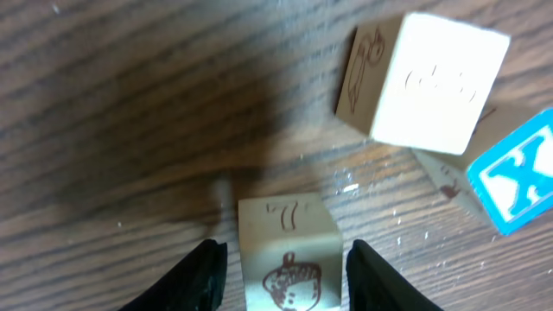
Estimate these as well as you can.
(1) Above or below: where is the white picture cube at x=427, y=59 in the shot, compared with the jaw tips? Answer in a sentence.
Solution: In the shot, the white picture cube at x=427, y=59 is above the jaw tips.
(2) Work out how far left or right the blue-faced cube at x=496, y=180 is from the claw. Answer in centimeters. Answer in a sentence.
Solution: Taken left-right from the claw, the blue-faced cube at x=496, y=180 is located 6.5 cm to the right.
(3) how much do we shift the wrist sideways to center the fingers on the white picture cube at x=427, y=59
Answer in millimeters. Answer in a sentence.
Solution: The side offset from the fingertips to the white picture cube at x=427, y=59 works out to 37 mm to the right.
